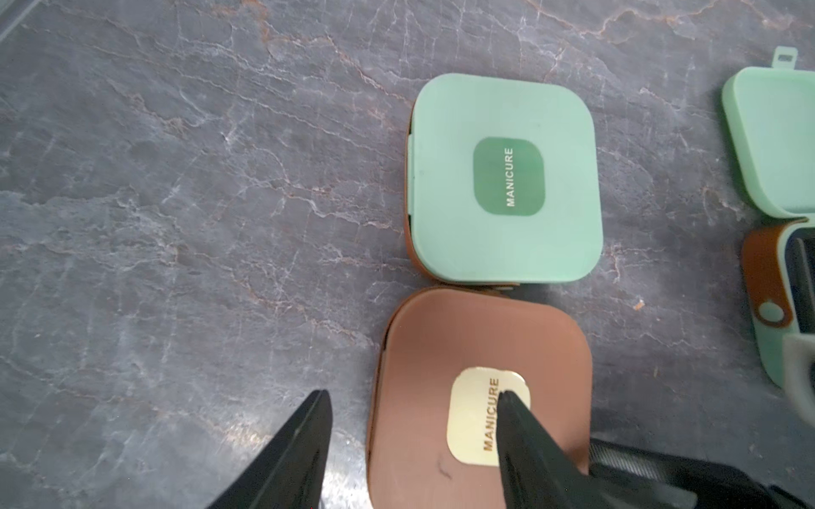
Determine whether the label at 471,414 is within 8 cm of the end-effector fingertips. Write 1 for yes and 0 for no. 1
Relative to the hand, does the closed mint case at 501,176 fall on the left or right? Reply in plain English. Pretty sure it's right.
Which side of the fingers is the brown case at 481,344 on, and how far over? Reply in plain English. 3.4 cm to the right.
Forward distance along the gripper's pointing direction, fingertips to the closed mint case at 501,176? Reply in plain English. 8.8 cm from the fingertips.
I'd like to know the vertical offset, gripper frame, from my fingers' line to the closed mint case at 501,176. Reply in plain English. The closed mint case at 501,176 is 5.1 cm up.
